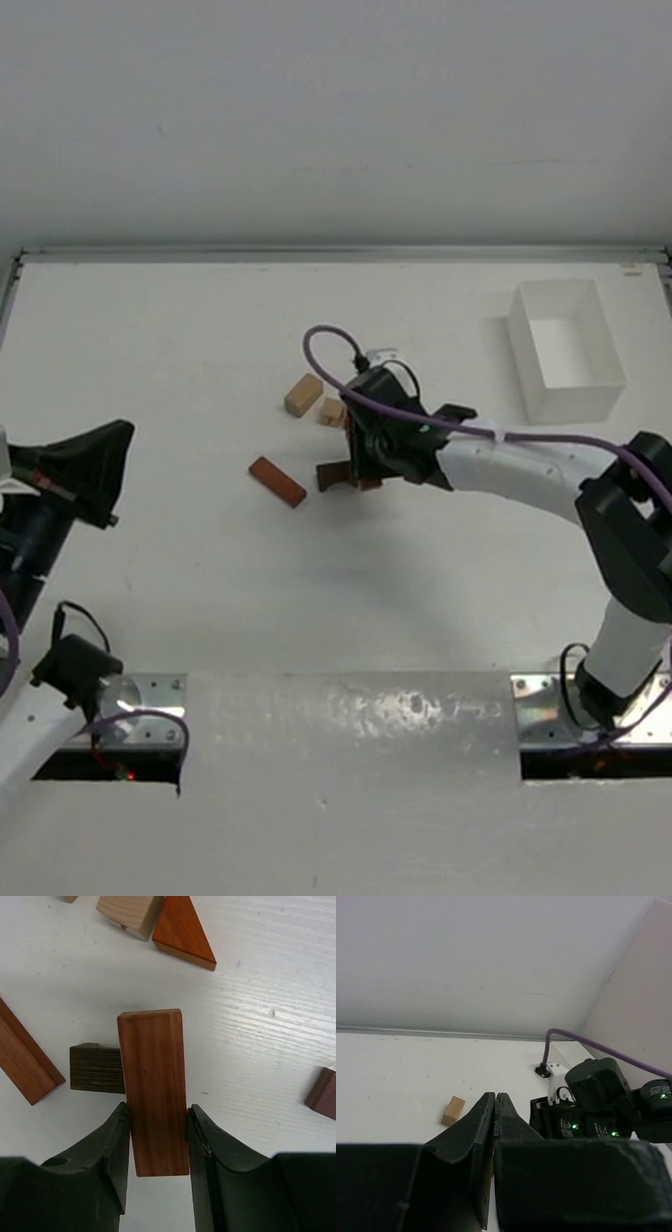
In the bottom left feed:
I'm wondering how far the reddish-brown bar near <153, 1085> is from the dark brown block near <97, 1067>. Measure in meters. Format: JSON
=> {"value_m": 0.06}
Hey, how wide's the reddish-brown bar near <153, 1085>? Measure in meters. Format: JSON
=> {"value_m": 0.03}
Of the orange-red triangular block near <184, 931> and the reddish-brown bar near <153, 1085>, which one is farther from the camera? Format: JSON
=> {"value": "orange-red triangular block"}
